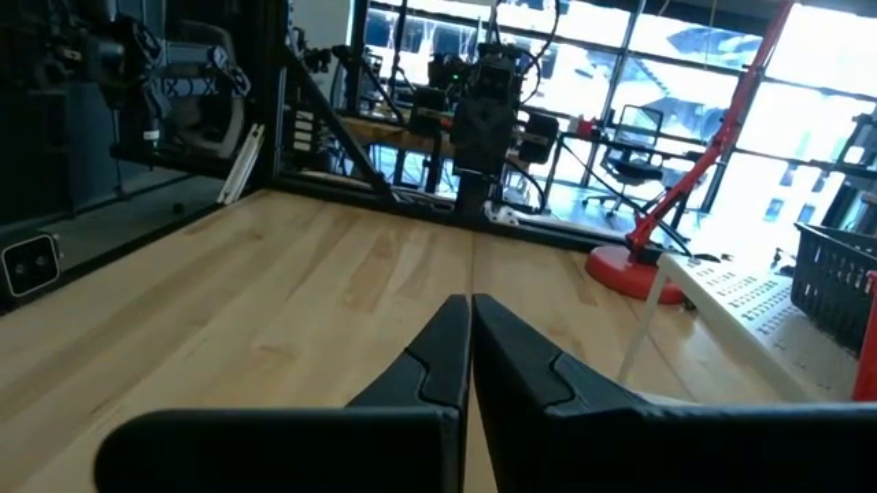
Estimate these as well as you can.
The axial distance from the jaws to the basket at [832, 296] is 135 mm.
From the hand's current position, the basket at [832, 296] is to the right.
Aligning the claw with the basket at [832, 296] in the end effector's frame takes 221 mm right and 63 mm down.
